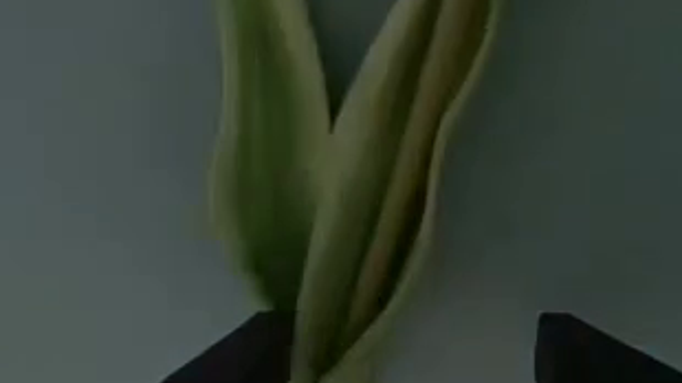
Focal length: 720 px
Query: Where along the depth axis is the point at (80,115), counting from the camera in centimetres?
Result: 11.6 cm
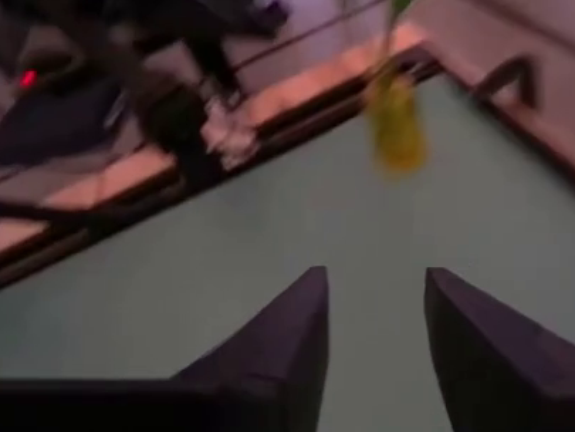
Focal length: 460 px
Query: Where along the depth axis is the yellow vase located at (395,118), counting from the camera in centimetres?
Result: 50.7 cm
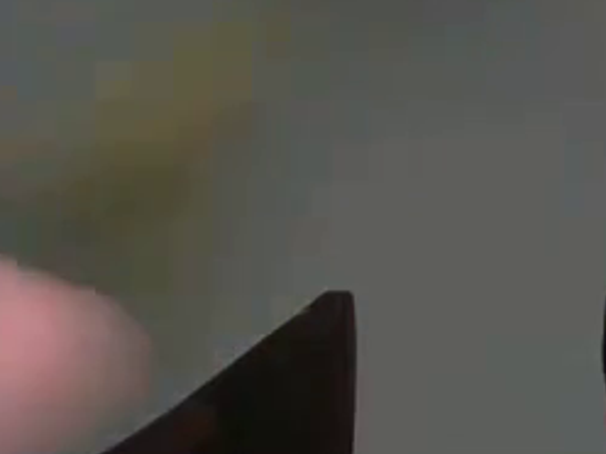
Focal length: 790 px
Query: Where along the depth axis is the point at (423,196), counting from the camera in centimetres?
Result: 26.0 cm
